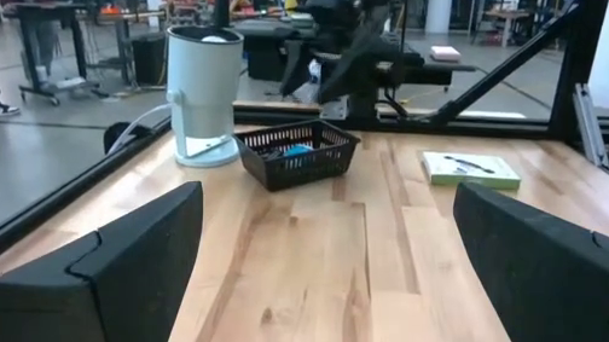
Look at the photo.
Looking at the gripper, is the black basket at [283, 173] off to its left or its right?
left
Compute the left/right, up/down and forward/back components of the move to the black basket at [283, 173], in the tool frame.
left: 1.0 inches; down: 5.6 inches; forward: 12.0 inches
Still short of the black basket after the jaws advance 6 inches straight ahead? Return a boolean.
true
